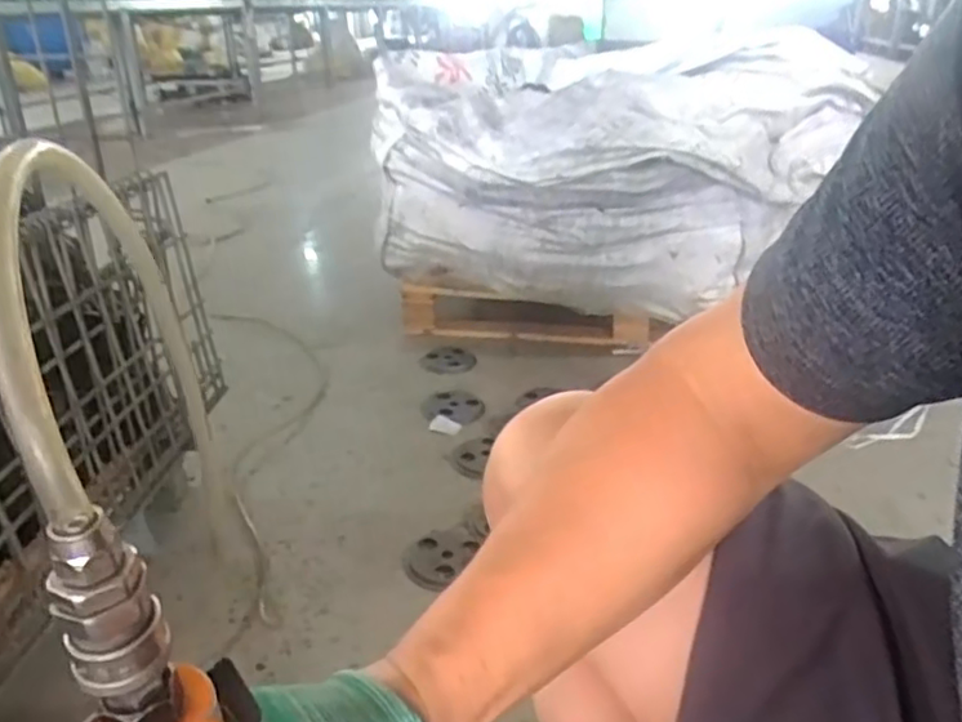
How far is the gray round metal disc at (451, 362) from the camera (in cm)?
170.8
